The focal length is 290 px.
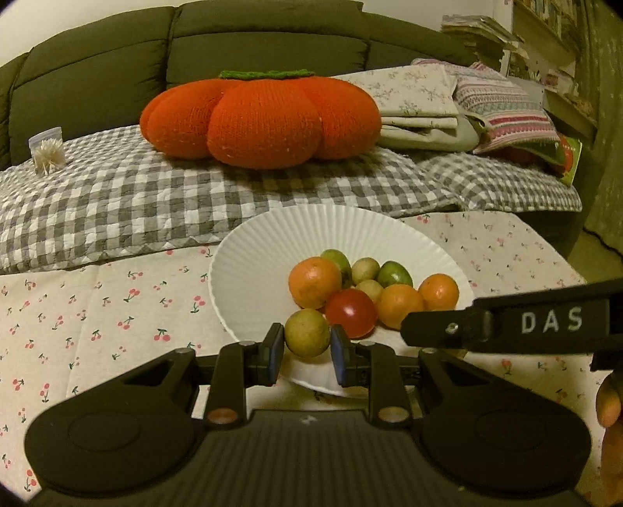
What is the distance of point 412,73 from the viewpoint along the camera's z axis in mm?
531

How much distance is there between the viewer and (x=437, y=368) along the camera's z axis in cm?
8.1

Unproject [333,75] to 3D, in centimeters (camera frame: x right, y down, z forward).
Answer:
(7.2, -51.4, 68.3)

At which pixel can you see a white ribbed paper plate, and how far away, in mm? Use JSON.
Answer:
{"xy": [273, 250], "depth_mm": 250}

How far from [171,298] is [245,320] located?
0.09 meters

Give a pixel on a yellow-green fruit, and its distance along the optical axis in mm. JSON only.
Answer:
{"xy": [307, 332], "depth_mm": 138}

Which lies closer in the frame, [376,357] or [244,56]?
[376,357]

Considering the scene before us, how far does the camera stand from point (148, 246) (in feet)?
0.87

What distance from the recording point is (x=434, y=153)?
0.52 meters

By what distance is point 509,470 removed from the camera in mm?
35

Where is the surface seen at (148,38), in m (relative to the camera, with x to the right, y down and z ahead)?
(-0.441, -0.618, 0.528)

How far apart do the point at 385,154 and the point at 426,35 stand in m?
0.73

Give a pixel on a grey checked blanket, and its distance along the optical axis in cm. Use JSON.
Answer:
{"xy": [117, 203], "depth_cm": 26.4}

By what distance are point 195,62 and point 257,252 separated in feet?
2.27

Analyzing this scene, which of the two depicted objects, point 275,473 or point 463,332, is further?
point 463,332

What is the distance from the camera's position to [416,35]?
0.71m

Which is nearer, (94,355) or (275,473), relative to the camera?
(275,473)

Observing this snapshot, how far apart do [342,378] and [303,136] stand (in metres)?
0.26

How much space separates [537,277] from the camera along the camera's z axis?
28.2cm

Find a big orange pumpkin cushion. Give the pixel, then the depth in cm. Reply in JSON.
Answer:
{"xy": [261, 117], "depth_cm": 26.8}

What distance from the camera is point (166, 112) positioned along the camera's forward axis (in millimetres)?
273
